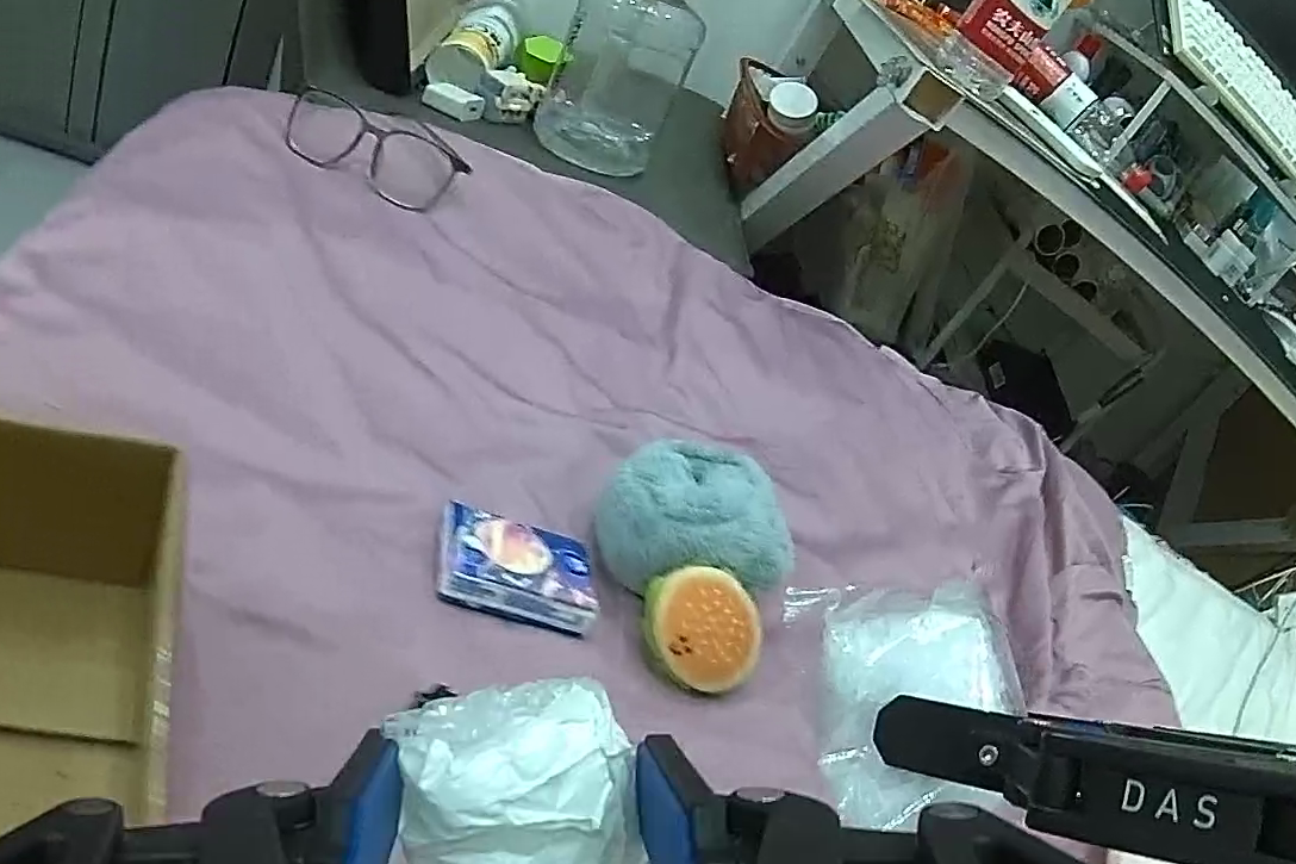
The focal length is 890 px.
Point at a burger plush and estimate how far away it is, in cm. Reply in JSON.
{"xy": [706, 631], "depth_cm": 39.4}
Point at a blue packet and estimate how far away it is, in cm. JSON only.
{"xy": [516, 571], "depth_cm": 39.9}
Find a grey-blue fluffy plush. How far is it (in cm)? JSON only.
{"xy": [695, 511], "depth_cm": 40.2}
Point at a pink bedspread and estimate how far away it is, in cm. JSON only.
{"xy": [319, 345], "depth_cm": 46.0}
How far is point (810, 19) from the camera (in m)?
0.898
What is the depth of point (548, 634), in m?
0.408
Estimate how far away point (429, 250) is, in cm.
53.8
